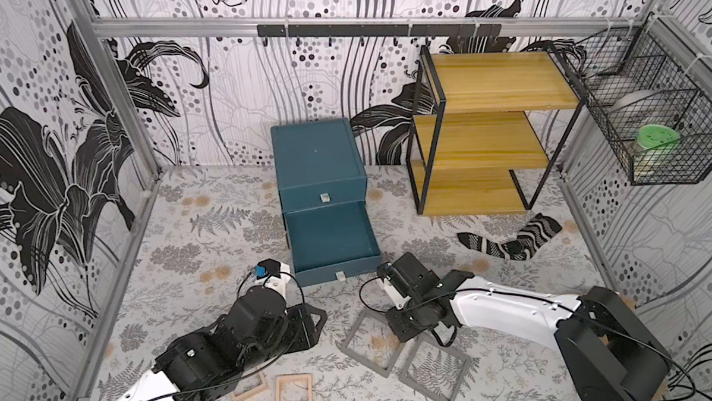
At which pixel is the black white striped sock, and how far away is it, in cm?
(539, 227), 107.3 cm
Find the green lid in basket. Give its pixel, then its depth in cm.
(649, 136), 80.9 cm
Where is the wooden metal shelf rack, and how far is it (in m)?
(488, 131), 1.084 m
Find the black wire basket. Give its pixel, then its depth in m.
(659, 112), 0.910 m
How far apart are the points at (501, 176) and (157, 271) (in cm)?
92.0
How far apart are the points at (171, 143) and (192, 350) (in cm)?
81.6
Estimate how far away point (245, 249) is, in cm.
106.3
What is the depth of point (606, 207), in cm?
110.2
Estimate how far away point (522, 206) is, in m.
1.133
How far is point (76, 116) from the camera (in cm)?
91.3
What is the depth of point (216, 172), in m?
1.232
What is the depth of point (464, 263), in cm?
104.0
